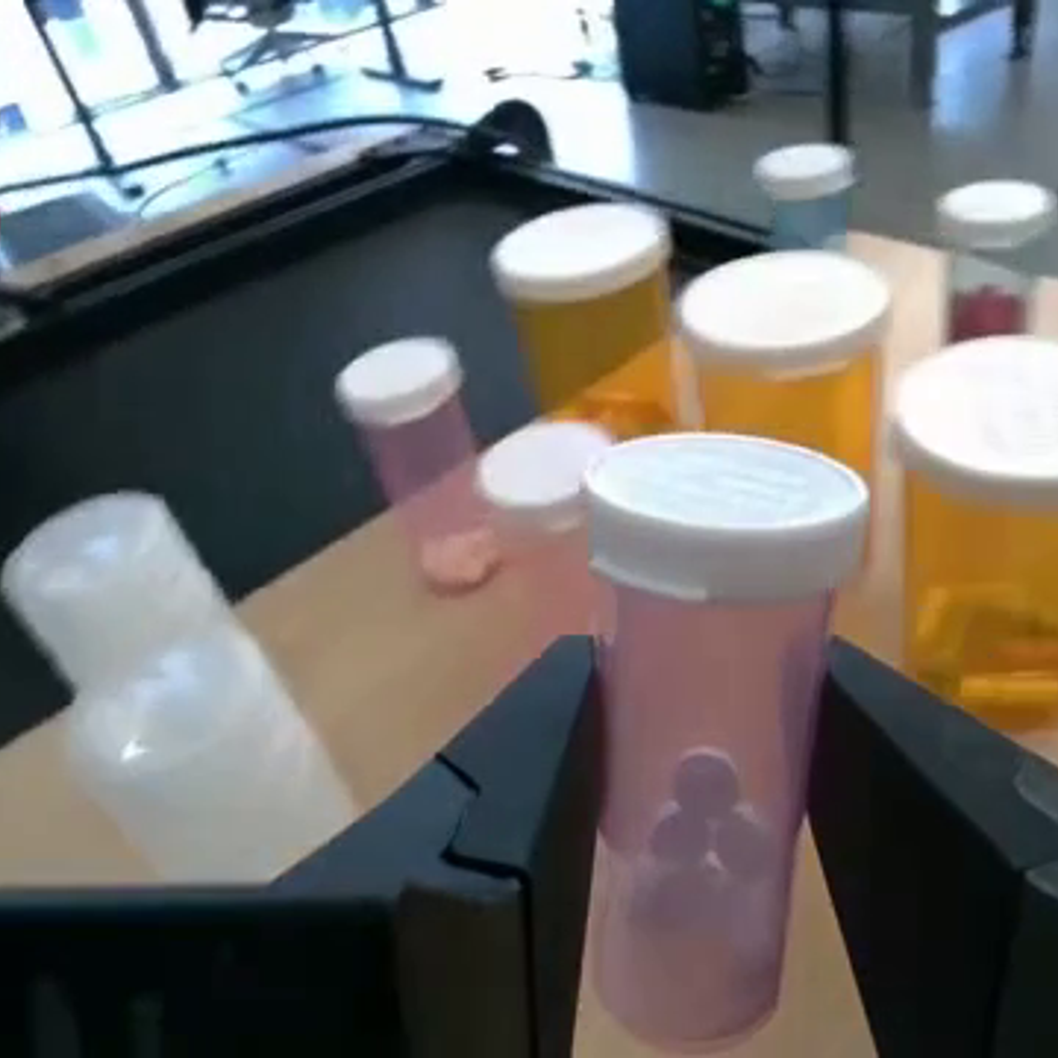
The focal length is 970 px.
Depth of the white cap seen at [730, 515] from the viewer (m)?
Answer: 0.084 metres
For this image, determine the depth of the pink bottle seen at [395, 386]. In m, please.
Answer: 0.224 metres
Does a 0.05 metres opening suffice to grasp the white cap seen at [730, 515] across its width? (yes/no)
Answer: yes
